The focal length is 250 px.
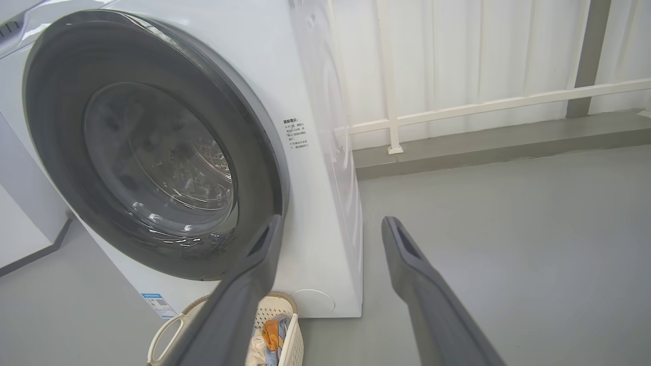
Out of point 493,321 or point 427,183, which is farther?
point 427,183

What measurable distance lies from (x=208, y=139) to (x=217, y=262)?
22.9cm

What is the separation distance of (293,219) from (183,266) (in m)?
0.253

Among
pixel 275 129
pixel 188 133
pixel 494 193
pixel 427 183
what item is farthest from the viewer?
pixel 427 183

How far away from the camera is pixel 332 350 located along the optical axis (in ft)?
1.743

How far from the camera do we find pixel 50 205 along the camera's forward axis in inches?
47.39

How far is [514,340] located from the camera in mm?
465

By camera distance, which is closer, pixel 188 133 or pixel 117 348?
pixel 188 133

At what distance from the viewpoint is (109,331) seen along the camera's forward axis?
2.328 ft

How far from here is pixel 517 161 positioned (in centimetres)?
102.5

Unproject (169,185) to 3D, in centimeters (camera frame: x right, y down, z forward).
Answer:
(-31.9, 0.3, 51.2)

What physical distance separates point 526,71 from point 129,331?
1.665m

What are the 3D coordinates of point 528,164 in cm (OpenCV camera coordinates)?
(84.3, -8.1, 99.2)

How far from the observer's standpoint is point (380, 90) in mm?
1093

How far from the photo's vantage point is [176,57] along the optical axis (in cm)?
29.7

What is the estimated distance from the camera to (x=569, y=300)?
1.646ft

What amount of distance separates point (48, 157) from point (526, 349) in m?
0.955

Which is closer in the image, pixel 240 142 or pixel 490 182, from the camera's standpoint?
pixel 240 142

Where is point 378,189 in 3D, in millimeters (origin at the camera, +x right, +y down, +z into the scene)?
(242, 24, 1078)

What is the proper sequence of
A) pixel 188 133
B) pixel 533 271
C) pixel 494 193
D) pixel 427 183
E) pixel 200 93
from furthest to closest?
pixel 427 183, pixel 494 193, pixel 533 271, pixel 188 133, pixel 200 93

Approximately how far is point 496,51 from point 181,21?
1.134 meters

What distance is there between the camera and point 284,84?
33.6 centimetres

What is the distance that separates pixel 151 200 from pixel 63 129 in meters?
0.188
